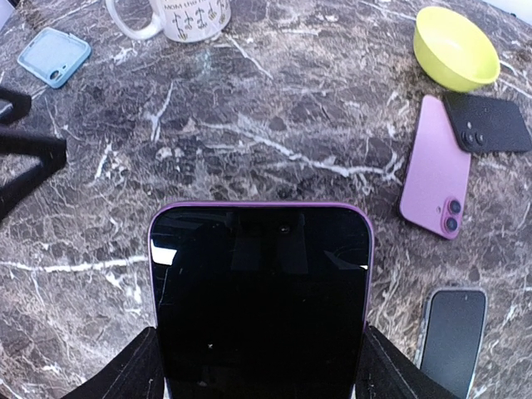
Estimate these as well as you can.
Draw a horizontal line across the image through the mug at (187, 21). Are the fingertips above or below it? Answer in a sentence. In the image, the fingertips are below the mug at (187, 21).
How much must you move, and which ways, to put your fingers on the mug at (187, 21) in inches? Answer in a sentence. Go 3 inches left, 6 inches up and 10 inches forward.
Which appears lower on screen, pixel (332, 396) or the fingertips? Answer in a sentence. In the picture, pixel (332, 396) appears lower than the fingertips.
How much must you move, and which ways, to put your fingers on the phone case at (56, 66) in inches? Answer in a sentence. Go 11 inches left, 5 inches up and 11 inches forward.
